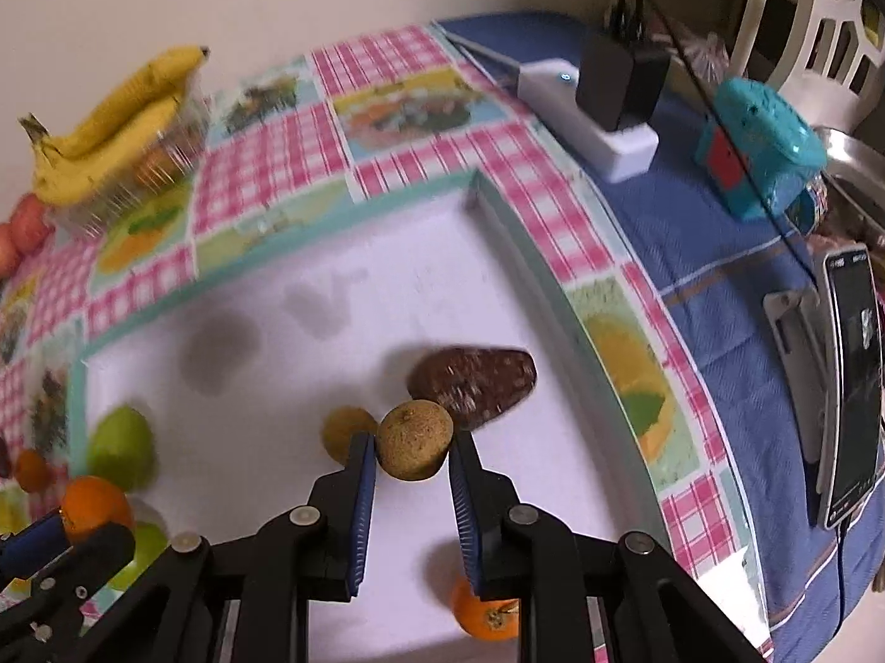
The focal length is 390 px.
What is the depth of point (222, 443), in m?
0.186
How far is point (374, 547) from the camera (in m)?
0.158
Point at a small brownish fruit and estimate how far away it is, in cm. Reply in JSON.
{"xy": [413, 441], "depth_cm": 10.6}
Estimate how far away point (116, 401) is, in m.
0.207
